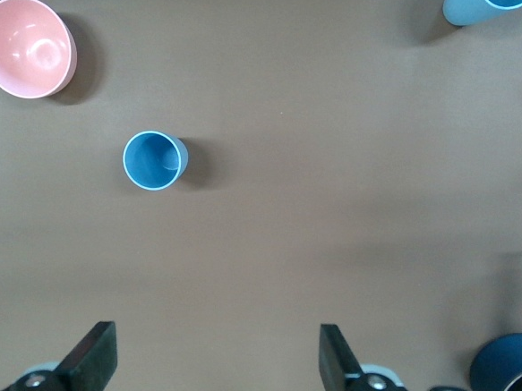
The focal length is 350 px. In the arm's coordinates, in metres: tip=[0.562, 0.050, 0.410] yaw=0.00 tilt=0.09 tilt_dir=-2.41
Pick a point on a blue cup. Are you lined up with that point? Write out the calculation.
Blue cup: pixel (155, 156)
Going straight down, the gripper lands at: (251, 198)
Offset right in the picture ≈ -0.151 m
Offset up in the picture ≈ 0.072 m
Picture right, in the arm's axes = (cos(yaw), sin(yaw)) = (cos(0.00), sin(0.00)) = (1.000, 0.000)
Picture up, in the arm's axes = (-sin(yaw), cos(yaw)) = (0.000, 1.000)
Move = offset right · picture right + offset up · picture up = -0.151 · (1.000, 0.000) + 0.072 · (0.000, 1.000) = (-0.151, 0.072) m
Goal = tip + move = (0.562, 0.050) + (-0.151, 0.072) = (0.411, 0.122) m
Length of the move = √((-0.151)² + 0.072²) = 0.167 m
Lined up (within 0.02 m)? 0.167 ≥ 0.02, so no
